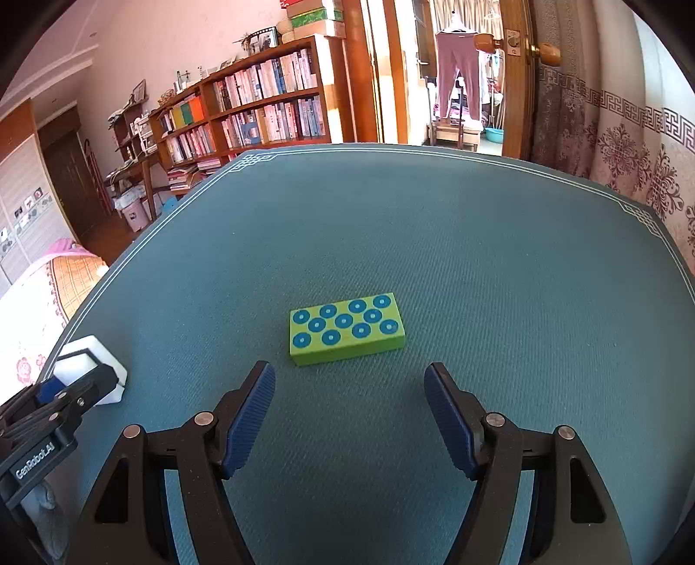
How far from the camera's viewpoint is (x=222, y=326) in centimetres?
17.3

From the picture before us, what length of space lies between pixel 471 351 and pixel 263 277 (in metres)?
0.16

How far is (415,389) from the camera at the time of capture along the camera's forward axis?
128 millimetres

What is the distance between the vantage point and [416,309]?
0.16 meters

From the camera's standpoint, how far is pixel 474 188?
9.79 inches

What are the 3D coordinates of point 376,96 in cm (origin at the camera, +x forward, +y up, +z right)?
(102.2, 94.7, 14.1)

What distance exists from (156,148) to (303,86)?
5.046 feet

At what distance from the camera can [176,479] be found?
9.8cm

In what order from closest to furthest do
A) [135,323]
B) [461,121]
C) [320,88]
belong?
[135,323] → [320,88] → [461,121]

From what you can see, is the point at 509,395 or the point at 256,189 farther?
the point at 256,189

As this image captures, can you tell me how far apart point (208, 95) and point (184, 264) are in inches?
62.76

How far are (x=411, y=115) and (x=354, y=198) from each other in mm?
2445

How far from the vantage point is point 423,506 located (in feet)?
0.28

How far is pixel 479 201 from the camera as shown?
232 mm

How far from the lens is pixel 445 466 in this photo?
0.321 feet

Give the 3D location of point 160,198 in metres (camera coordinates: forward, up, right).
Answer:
(1.960, 0.898, -1.766)

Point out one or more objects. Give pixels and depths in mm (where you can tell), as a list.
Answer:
- patterned curtain (629, 147)
- green block (345, 327): 143 mm

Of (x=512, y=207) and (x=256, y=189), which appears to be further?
(x=256, y=189)
